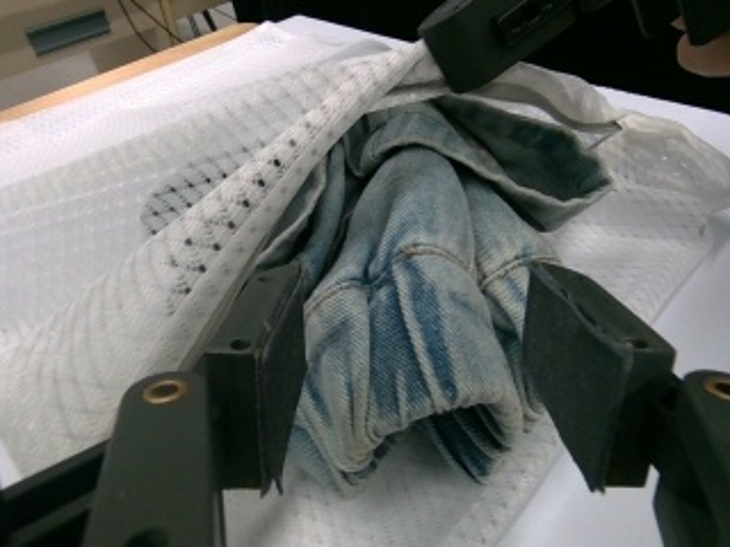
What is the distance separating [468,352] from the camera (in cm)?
12.8

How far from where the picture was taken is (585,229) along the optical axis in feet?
0.888

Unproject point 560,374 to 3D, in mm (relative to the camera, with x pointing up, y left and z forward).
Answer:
(-18, -34, 86)

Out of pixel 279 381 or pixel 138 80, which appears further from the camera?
pixel 138 80

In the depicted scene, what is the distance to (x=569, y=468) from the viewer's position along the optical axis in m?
0.179

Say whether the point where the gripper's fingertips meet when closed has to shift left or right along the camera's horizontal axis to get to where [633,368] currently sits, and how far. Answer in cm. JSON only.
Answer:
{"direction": "right", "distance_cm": 2.8}

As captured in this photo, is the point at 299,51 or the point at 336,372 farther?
the point at 299,51

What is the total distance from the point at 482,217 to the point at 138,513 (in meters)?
0.156

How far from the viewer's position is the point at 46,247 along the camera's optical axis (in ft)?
0.914

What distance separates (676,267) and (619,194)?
5.6 cm

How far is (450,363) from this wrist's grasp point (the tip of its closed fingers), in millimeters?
23

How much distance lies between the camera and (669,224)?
265mm

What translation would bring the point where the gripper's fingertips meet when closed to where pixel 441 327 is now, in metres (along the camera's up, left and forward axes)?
(-0.007, -0.010, 0.017)

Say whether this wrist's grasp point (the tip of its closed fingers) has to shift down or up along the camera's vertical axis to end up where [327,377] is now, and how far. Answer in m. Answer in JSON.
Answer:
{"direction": "down", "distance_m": 0.021}

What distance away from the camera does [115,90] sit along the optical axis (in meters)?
0.430

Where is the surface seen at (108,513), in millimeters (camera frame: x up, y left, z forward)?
(-22, 23, 45)

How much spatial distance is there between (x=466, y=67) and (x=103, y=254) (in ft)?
0.717

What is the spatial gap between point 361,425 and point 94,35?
1.552 m

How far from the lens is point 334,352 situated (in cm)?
13.9

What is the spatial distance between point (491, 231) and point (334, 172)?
6.3cm

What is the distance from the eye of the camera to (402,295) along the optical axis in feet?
0.452

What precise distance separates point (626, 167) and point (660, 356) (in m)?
0.262

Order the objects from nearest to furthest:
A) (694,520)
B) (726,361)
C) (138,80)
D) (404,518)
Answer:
(694,520) < (404,518) < (726,361) < (138,80)

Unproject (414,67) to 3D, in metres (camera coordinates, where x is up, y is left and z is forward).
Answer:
(0.063, -0.015, 0.150)

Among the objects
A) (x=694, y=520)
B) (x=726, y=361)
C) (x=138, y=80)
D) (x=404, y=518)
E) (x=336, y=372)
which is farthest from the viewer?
(x=138, y=80)

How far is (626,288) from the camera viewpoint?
0.238m

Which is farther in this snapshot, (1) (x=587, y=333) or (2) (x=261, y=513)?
(2) (x=261, y=513)
